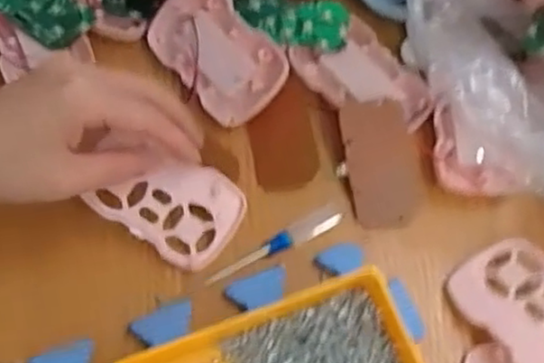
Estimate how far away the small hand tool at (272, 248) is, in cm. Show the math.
Edge pixels: (204, 284), (342, 210)
Actual size across the line of sight: about 8.9 cm
Apparent size = sqrt((342 - 204)^2 + (284 - 210)^2) = 157 px
Focal length: about 710 px
Depth = focal length * actual size / apparent size = 710 * 8.9 / 157 = 40.2 cm
